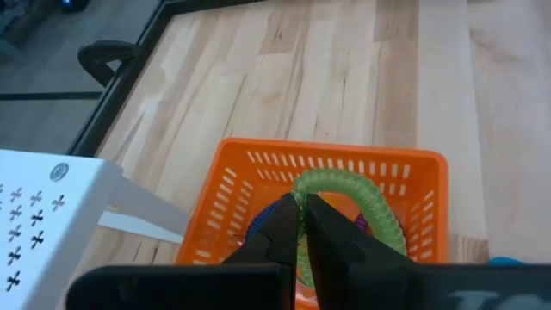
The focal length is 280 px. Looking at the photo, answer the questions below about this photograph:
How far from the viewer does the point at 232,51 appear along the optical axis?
0.361 metres

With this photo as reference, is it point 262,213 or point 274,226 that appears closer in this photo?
point 274,226

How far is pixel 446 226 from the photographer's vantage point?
144 millimetres

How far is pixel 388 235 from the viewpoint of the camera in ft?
0.329

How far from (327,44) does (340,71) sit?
0.046 metres

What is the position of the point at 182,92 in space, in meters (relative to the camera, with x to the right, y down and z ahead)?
(-0.121, -0.082, 0.352)

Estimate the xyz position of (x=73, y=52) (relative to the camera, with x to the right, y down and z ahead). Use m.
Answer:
(-1.849, -0.949, 2.499)

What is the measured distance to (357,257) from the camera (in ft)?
0.200

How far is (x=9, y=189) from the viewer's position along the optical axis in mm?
132

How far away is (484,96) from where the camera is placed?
22.8 cm

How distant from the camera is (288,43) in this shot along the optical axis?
1.094ft

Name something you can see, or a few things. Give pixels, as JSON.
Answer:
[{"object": "green coiled ring", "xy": [366, 197]}]

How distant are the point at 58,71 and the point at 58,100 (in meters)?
0.404

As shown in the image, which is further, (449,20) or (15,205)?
(449,20)

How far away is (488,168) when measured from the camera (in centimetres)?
20.1

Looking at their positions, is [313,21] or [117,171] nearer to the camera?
[117,171]

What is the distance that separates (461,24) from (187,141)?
303 millimetres

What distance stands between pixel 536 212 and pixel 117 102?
17.60 inches
